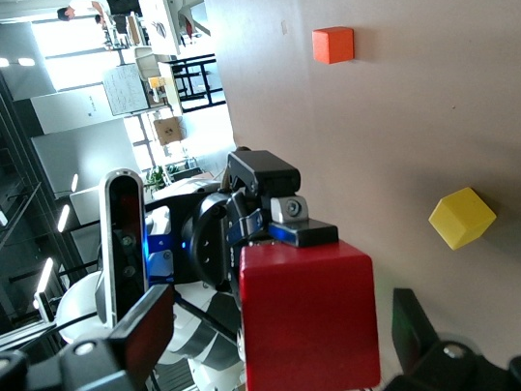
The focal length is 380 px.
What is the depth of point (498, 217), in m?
0.439
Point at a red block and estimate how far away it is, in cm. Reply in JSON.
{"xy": [307, 301], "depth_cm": 14.9}
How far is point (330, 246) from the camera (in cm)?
16.7
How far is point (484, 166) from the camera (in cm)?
43.8
